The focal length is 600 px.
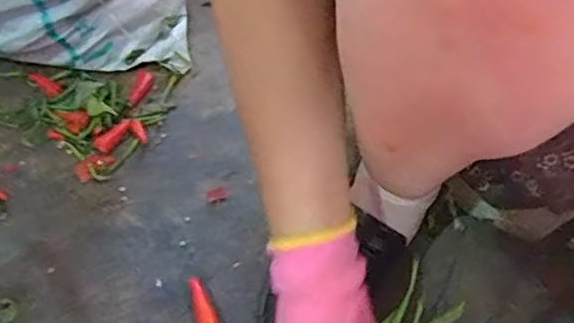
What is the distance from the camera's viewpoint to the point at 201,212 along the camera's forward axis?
22.68 inches

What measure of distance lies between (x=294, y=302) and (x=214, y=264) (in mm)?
191

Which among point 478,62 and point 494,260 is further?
point 494,260

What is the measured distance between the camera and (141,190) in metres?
0.588

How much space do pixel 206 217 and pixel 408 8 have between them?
39.9 centimetres

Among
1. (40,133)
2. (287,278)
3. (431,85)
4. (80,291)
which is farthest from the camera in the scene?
(40,133)

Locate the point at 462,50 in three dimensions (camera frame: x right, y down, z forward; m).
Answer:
(0.063, -0.040, 0.218)

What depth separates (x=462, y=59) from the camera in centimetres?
22.4

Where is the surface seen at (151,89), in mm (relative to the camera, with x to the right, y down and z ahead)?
(-146, -77, 655)

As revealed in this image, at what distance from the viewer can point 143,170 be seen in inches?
23.60

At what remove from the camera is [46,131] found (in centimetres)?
62.6

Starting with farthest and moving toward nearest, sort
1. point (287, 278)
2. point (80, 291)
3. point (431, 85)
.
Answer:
point (80, 291), point (287, 278), point (431, 85)

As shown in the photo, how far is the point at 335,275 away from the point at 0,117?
1.431 ft

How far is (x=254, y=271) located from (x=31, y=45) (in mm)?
333

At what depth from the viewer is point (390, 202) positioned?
1.512ft

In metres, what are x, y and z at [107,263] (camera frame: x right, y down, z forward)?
(-0.162, 0.092, 0.546)

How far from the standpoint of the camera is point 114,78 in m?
0.662

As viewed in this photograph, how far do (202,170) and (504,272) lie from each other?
0.302 metres

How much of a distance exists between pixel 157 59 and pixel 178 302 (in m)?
0.282

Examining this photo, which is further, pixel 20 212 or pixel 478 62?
pixel 20 212

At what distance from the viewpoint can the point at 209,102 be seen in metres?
0.652

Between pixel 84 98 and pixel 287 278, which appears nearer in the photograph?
pixel 287 278

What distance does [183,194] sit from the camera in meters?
0.586
